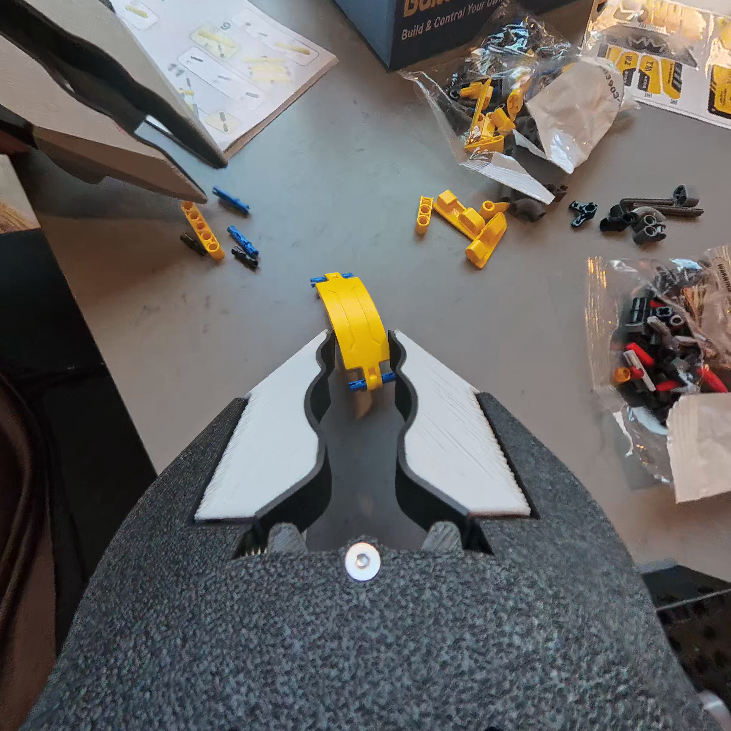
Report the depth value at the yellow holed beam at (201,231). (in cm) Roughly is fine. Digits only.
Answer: 17
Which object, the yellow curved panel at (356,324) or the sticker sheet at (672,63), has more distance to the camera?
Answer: sticker sheet
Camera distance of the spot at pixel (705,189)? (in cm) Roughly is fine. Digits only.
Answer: 20
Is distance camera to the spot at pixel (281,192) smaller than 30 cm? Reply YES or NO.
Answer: YES
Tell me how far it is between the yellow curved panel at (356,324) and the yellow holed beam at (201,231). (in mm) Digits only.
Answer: 108
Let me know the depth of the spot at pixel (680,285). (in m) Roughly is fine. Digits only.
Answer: 0.17
